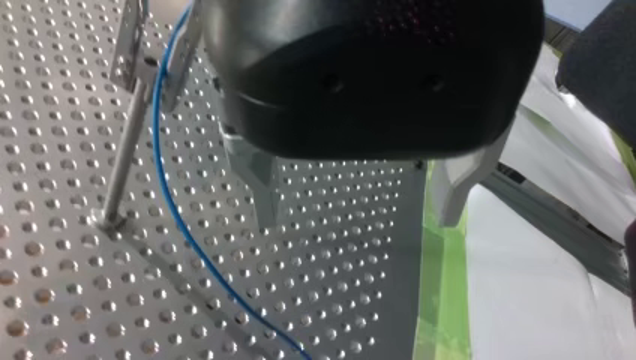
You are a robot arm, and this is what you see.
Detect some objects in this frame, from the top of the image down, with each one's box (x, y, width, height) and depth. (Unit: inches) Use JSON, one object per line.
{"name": "metal bracket", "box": [162, 0, 40, 111], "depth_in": 7.7}
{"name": "metal bracket", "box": [110, 0, 38, 93], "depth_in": 7.8}
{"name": "white paper sheet", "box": [501, 46, 135, 197], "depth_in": 28.5}
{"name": "metal post", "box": [92, 78, 60, 152], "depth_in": 10.9}
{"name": "metal bracket", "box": [482, 171, 148, 125], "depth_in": 22.7}
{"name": "green tape", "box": [414, 182, 57, 178], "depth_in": 14.4}
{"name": "white paper sheet", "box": [466, 186, 170, 174], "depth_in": 17.4}

